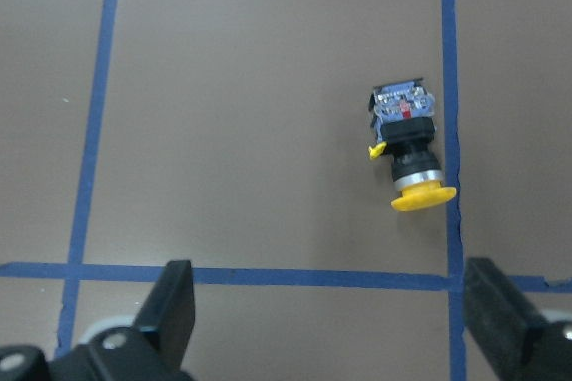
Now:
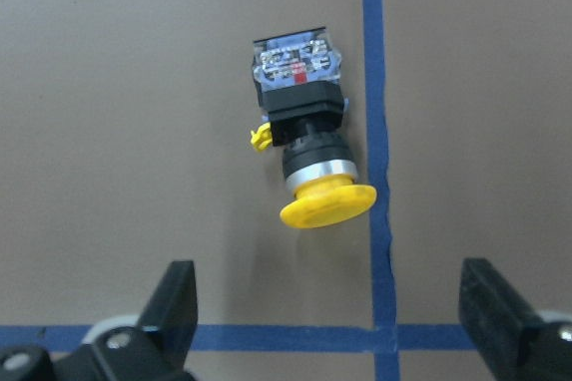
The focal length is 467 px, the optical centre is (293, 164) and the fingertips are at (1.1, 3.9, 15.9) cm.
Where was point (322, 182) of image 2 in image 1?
[422, 184]
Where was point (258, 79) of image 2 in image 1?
[377, 113]
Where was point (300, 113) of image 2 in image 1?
[407, 138]
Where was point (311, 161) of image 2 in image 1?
[414, 170]
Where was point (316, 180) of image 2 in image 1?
[418, 183]
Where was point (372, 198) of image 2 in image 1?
[454, 195]
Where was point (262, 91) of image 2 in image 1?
[381, 122]
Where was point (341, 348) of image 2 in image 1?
[427, 288]
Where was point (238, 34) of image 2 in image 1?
[354, 73]
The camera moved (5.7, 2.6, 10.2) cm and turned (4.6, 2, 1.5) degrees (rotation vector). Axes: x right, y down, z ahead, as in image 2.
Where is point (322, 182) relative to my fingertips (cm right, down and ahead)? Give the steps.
In image 1: (422, 184)
Lens distortion: small
Without the rotation = (422, 184) rotated by (-4.6, -2, -1.5) degrees = (406, 218)
Parallax in x = 406 − 322 = 84 px
Pixels from centre = 406 − 293 = 113 px
Depth = (focal length × move right − pixels from centre × move ahead) ÷ parallax = (467 × 5.7 − 113 × 10.2) ÷ 84 = (2661.9 − 1152.6) ÷ 84 = 1509.3 ÷ 84 = 18.0 cm
Right of the camera = (x − centre x) × depth ÷ focal length = (322 − 293) × 18.0 ÷ 467 = 1.1 cm
Down from the camera = (y − centre y) × depth ÷ focal length = (182 − 164) × 18.0 ÷ 467 = 0.7 cm
From the fingertips = (right, down, depth) − fingertips = (1.1, 0.7, 18.0) − (1.1, 3.9, 15.9) = (0.0, -3.2, 2.1) cm
Between the fingers? no
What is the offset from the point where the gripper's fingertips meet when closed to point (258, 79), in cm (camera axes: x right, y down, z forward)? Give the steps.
In image 1: (377, 113)
Lens distortion: small
Without the rotation = (377, 113) rotated by (-4.6, -2, -1.5) degrees = (359, 149)
Parallax in x = 359 − 258 = 101 px
Pixels from centre = 359 − 293 = 66 px
Depth = (focal length × move right − pixels from centre × move ahead) ÷ parallax = (467 × 5.7 − 66 × 10.2) ÷ 101 = (2661.9 − 673.2) ÷ 101 = 1988.7 ÷ 101 = 19.7 cm
Right of the camera = (x − centre x) × depth ÷ focal length = (258 − 293) × 19.7 ÷ 467 = -1.5 cm
Down from the camera = (y − centre y) × depth ÷ focal length = (79 − 164) × 19.7 ÷ 467 = -3.6 cm
From the fingertips = (right, down, depth) − fingertips = (-1.5, -3.6, 19.7) − (1.1, 3.9, 15.9) = (-2.6, -7.5, 3.8) cm
Between the fingers? no
